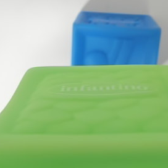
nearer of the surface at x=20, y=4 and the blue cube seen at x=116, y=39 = blue cube seen at x=116, y=39
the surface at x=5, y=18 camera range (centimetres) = 24
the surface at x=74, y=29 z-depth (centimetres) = 19
